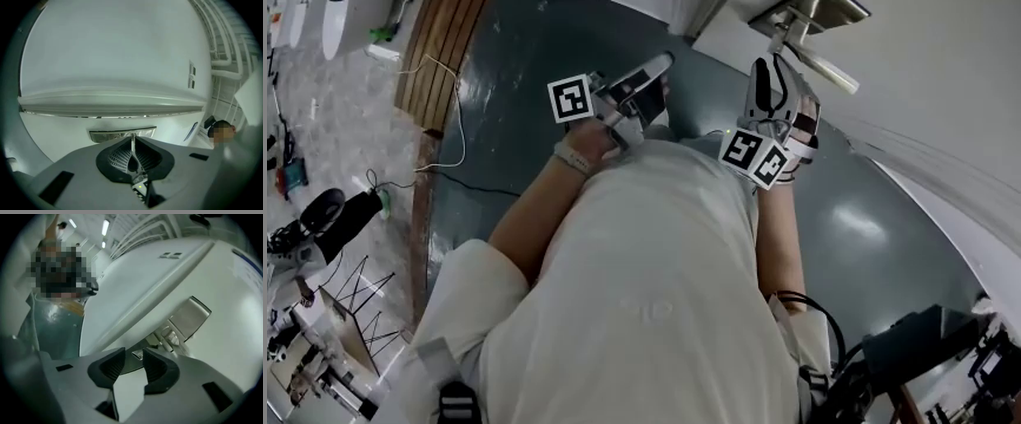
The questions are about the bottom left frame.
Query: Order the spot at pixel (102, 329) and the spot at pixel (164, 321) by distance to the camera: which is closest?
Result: The spot at pixel (164, 321)
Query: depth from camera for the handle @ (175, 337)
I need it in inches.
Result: Around 5.2 inches
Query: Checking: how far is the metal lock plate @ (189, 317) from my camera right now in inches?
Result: Around 4.9 inches
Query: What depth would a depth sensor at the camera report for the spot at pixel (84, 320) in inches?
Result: Around 35.1 inches
